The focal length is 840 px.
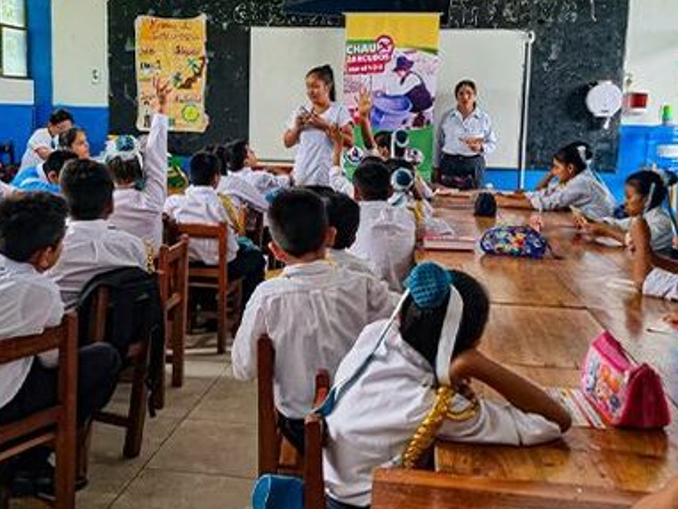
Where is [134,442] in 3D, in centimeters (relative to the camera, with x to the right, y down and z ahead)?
(-77, 70, 314)

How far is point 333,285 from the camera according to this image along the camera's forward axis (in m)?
2.32

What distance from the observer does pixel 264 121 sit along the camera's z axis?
836 cm

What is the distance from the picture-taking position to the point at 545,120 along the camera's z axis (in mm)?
8034

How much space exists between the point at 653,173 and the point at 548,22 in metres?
4.26

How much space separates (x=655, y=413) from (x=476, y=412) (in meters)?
0.35

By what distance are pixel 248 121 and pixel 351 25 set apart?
144cm

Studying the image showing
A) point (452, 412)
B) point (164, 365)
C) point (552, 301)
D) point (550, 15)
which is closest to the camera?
point (452, 412)

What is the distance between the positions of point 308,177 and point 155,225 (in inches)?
73.8

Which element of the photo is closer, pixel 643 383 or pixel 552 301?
pixel 643 383

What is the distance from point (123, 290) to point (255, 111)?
18.9ft

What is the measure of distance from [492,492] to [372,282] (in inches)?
46.8

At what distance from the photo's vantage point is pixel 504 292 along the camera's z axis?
2.79m

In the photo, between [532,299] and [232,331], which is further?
[232,331]

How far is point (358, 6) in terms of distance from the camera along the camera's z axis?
26.3 ft

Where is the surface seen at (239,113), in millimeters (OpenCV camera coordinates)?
(-997, -1414, 8369)

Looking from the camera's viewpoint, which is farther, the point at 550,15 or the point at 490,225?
the point at 550,15

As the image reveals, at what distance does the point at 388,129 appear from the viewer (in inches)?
307

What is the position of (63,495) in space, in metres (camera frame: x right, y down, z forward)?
(-0.79, 0.69, 2.40)

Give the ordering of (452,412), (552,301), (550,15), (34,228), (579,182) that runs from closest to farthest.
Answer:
(452,412), (34,228), (552,301), (579,182), (550,15)

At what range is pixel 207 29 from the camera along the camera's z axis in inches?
326

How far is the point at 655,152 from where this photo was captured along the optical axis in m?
8.01

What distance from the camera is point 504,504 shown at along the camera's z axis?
4.12 feet
